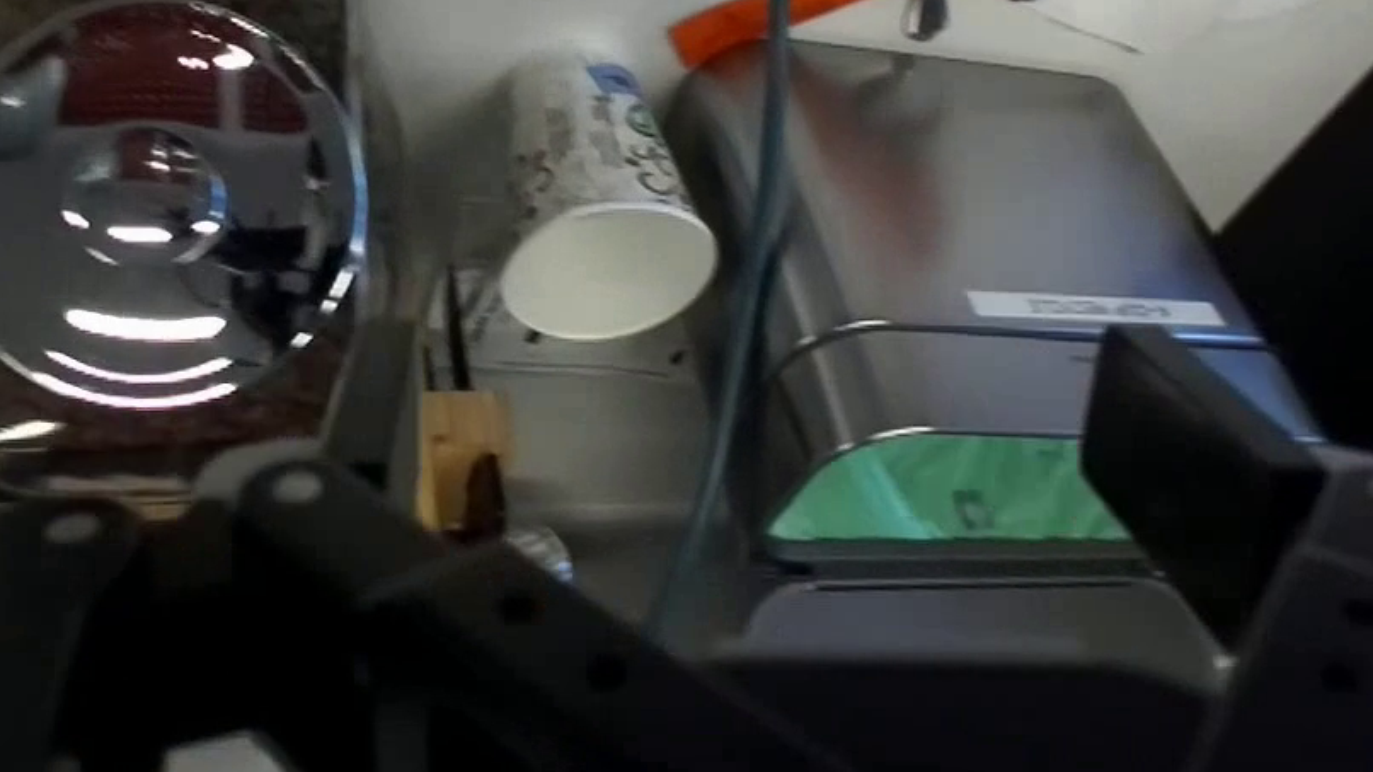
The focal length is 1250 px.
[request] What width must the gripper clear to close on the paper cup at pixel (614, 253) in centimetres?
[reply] 6.5
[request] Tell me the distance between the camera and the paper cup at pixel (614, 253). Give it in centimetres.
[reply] 50.2
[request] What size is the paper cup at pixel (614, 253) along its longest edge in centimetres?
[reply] 11.5
